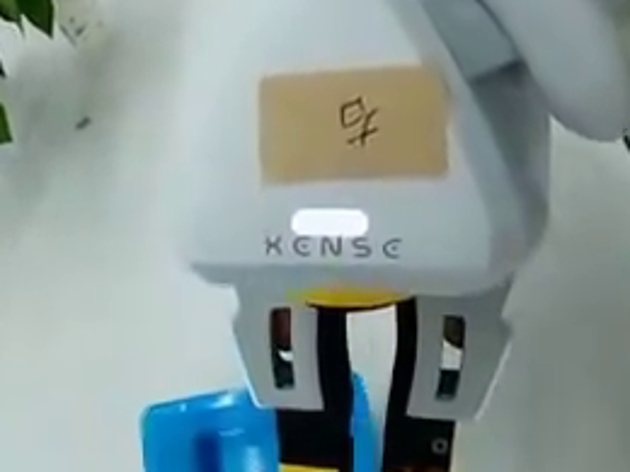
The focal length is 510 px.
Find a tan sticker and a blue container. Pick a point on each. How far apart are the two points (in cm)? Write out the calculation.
Tan sticker: pixel (340, 124), depth: about 6.6 cm
Blue container: pixel (212, 446), depth: about 29.0 cm
Gap across the image: about 14.6 cm
Depth gap = 29.0 - 6.6 = 22.4 cm
Straight-line distance = sqrt(gap across the image^2 + depth gap^2) = sqrt(14.6^2 + 22.4^2) = 26.7 cm
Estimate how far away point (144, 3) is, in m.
0.584
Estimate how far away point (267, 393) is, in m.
0.158
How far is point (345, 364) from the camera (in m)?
0.167
